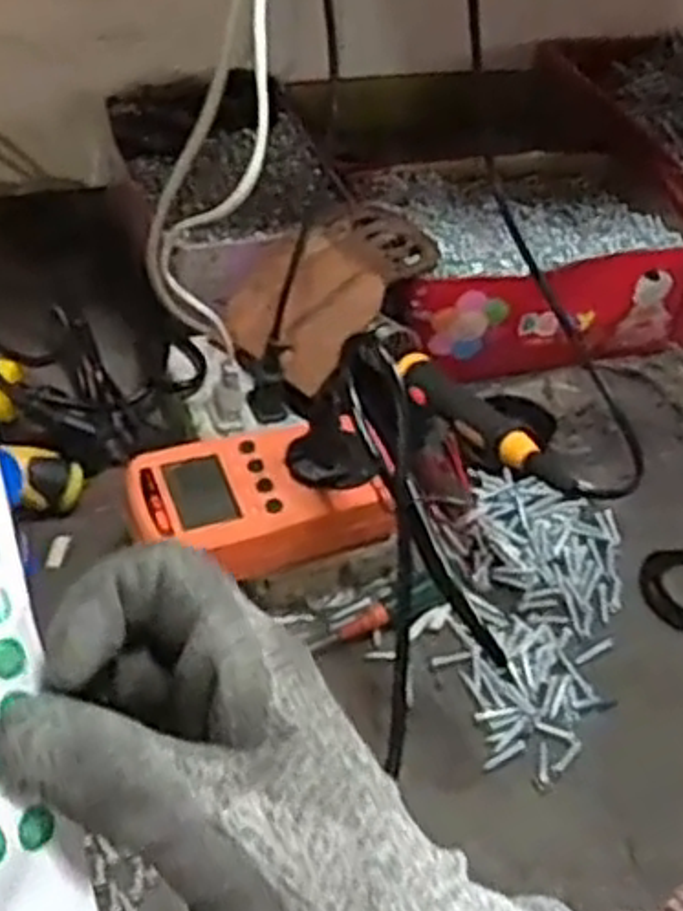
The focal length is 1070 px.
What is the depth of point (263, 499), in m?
0.50
